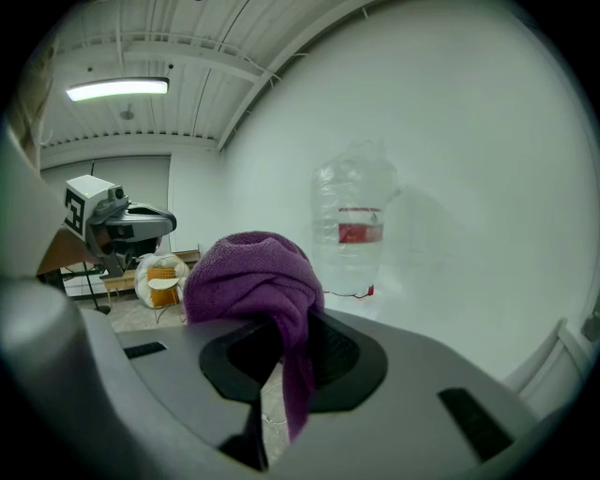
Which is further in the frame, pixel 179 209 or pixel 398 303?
pixel 179 209

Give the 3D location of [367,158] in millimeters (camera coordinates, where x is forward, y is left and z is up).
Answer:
(396, -212, 255)

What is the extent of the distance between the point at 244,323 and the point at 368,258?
435 millimetres

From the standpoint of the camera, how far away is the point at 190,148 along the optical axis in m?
2.215

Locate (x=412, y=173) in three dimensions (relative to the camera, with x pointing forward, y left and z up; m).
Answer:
(0.490, -0.487, 0.280)

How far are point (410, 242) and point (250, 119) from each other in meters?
2.450

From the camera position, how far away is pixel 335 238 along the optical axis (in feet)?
1.397

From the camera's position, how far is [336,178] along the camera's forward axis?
1.386 feet

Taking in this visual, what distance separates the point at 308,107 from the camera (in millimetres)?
890

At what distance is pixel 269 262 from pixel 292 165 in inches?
45.12

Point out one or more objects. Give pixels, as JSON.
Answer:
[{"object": "ceiling", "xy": [187, 56]}, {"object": "long strip light", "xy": [116, 88]}]

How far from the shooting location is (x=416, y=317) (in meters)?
0.492

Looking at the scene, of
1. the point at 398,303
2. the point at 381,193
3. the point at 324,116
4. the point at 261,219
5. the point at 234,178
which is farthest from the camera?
the point at 234,178

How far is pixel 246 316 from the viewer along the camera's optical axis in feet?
0.282

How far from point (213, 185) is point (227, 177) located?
20.07 inches

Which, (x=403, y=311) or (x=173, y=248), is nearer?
(x=403, y=311)

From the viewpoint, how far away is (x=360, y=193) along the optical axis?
39.8 cm

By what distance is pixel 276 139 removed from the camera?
121.8cm
